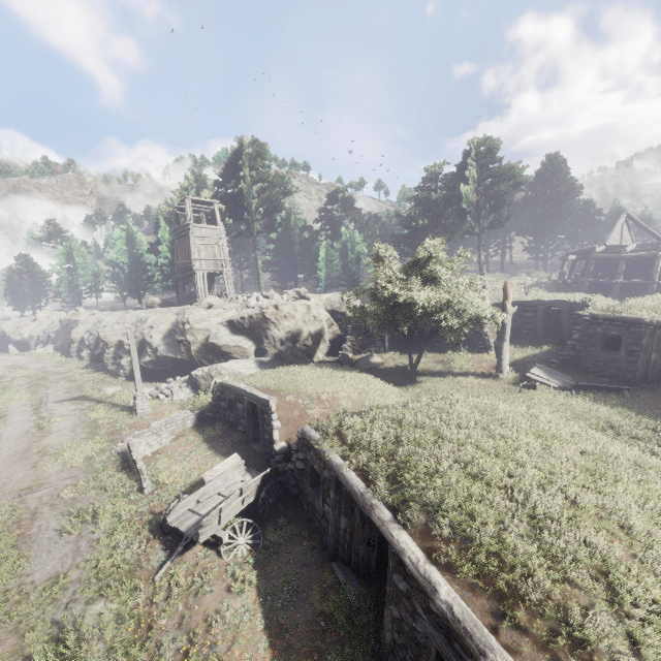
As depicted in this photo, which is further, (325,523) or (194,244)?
(194,244)

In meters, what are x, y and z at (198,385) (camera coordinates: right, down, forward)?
(-8.12, 3.41, 20.38)

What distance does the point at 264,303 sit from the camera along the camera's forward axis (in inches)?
922

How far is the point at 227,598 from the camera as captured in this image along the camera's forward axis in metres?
7.93

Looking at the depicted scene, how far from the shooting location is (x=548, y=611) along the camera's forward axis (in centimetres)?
449

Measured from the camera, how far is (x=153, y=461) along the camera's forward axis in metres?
13.6

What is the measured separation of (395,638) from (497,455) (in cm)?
415

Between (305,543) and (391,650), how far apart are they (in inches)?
141

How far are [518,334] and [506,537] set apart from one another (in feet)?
60.2

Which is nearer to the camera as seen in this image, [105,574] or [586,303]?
[105,574]

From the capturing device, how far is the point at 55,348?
37.5m

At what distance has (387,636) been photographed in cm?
643

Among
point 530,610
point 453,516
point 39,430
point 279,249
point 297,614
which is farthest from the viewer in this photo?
point 279,249

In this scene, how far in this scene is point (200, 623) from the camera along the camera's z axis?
293 inches

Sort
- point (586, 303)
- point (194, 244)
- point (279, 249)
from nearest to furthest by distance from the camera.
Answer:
point (586, 303)
point (194, 244)
point (279, 249)

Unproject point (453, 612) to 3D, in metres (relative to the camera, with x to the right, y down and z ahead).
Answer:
(1.79, 4.10, 4.80)

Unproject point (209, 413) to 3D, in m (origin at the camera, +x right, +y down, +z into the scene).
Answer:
(-6.21, 4.26, 16.92)

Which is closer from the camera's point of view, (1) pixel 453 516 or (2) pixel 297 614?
(1) pixel 453 516

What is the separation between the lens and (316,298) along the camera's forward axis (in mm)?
24422

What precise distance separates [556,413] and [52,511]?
59.5ft

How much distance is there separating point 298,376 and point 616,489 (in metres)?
11.2

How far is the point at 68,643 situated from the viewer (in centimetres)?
668

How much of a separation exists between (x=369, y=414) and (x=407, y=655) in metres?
5.25
